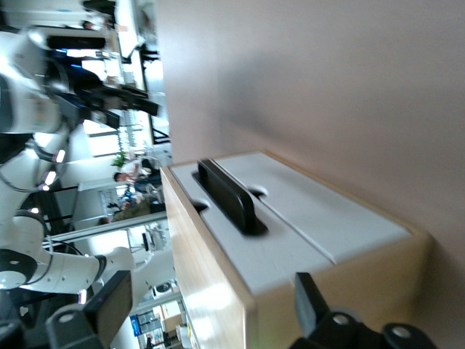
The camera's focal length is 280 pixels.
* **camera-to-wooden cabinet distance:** 21.9 cm
